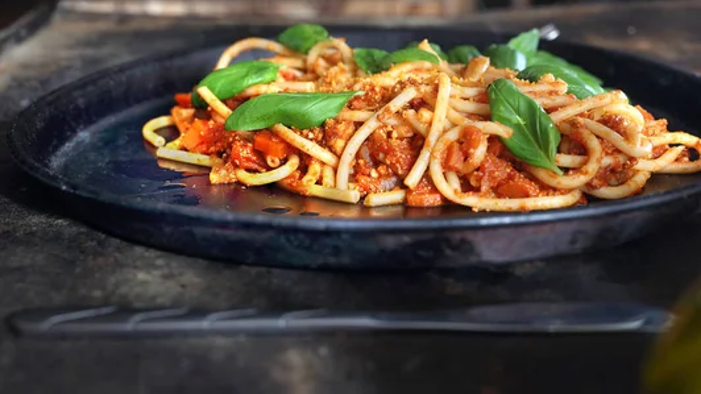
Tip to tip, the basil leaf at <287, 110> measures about 0.052 m.
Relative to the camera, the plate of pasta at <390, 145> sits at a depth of 0.558 m.
